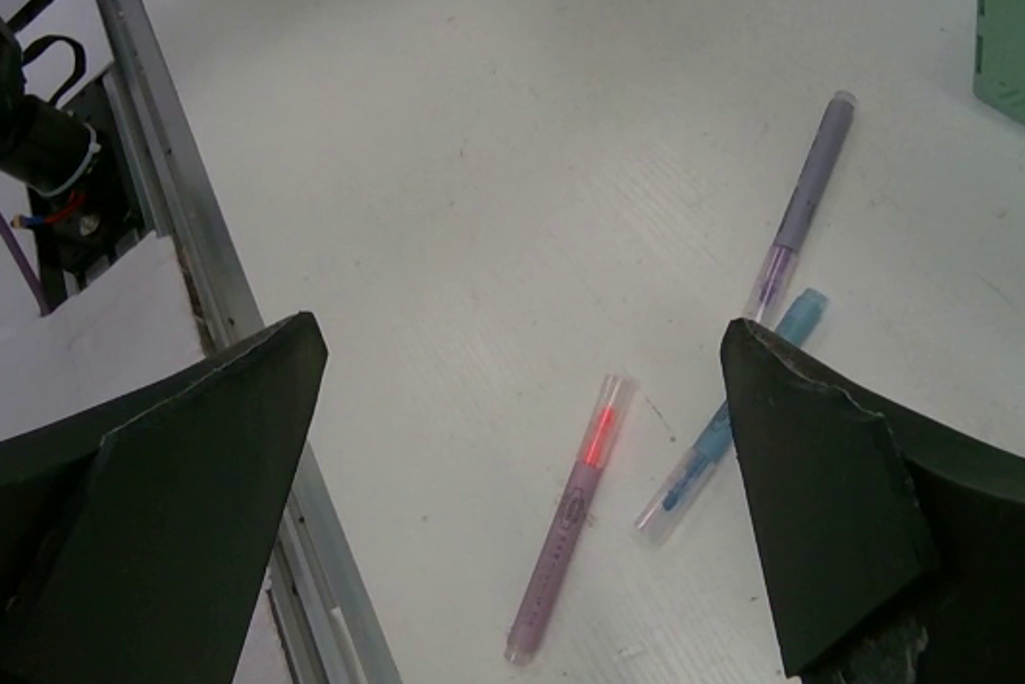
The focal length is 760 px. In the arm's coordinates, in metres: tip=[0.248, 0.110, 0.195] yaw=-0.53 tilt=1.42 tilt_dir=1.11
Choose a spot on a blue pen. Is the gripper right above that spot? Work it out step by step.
Blue pen: at (700, 461)
Where the gripper would land: (719, 507)
Offset right in the picture ≈ -0.004 m
Offset up in the picture ≈ 0.017 m
Picture right, in the arm's axes = (cos(yaw), sin(yaw)) = (cos(-0.53), sin(-0.53)) = (0.863, -0.506)
Picture up, in the arm's axes = (-sin(yaw), cos(yaw)) = (0.506, 0.863)
Move = offset right · picture right + offset up · picture up = -0.004 · (0.863, -0.506) + 0.017 · (0.506, 0.863) = (0.005, 0.017) m
Goal = tip + move = (0.248, 0.110) + (0.005, 0.017) = (0.253, 0.127) m
Length of the move = √(0.005² + 0.017²) = 0.018 m
Lined up (within 0.02 m)? 0.018 < 0.02, so yes
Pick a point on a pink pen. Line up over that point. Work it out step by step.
Pink pen: at (534, 615)
Where the gripper would land: (719, 507)
Offset right in the picture ≈ -0.077 m
Offset up in the picture ≈ -0.037 m
Picture right, in the arm's axes = (cos(yaw), sin(yaw)) = (cos(-0.53), sin(-0.53)) = (0.863, -0.506)
Picture up, in the arm's axes = (-sin(yaw), cos(yaw)) = (0.506, 0.863)
Move = offset right · picture right + offset up · picture up = -0.077 · (0.863, -0.506) + (-0.037) · (0.506, 0.863) = (-0.085, 0.007) m
Goal = tip + move = (0.248, 0.110) + (-0.085, 0.007) = (0.163, 0.117) m
Length of the move = √((-0.085)² + 0.007²) = 0.085 m
Lined up to begin with (within 0.02 m)? 0.085 ≥ 0.02, so no
